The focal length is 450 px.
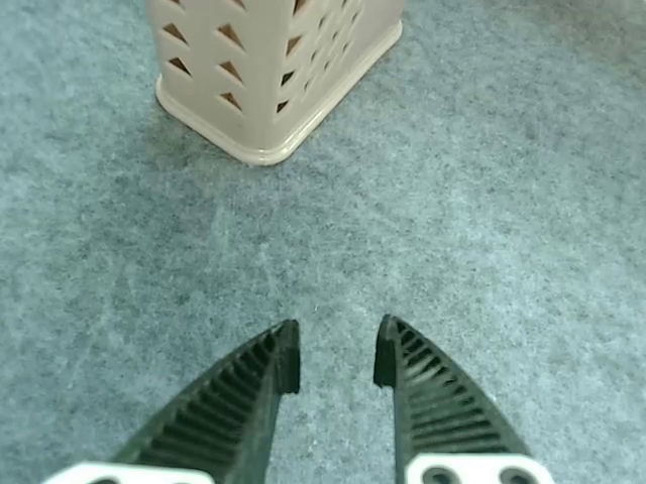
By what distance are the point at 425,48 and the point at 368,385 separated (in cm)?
19.6

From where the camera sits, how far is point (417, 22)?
0.908 feet

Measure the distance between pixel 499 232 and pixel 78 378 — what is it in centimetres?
18.4

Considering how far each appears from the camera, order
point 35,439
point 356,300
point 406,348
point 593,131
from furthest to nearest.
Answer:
1. point 593,131
2. point 356,300
3. point 35,439
4. point 406,348

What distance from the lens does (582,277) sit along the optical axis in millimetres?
216

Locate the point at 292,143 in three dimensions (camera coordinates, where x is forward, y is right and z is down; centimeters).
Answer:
(21.1, -2.0, -4.6)

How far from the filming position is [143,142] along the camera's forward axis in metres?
0.20

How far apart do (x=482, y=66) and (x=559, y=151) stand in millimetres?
68

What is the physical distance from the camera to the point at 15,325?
0.519 ft

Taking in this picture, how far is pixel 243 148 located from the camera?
204mm

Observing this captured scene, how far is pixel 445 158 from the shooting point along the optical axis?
9.14 inches

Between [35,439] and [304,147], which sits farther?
[304,147]

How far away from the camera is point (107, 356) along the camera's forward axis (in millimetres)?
160

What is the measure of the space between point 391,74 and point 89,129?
154mm

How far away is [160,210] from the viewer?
0.19m

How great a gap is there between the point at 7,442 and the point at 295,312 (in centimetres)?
10.2

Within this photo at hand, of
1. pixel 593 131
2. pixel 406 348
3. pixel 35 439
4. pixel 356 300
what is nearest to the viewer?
pixel 406 348

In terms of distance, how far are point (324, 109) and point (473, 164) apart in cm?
8.1

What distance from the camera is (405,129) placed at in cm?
23.5

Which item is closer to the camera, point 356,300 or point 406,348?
point 406,348

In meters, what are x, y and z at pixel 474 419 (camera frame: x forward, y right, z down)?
(0.083, 0.025, 0.032)

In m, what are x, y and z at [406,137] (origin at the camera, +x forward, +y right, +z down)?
(0.233, 0.037, -0.054)

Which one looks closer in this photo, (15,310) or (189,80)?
(15,310)
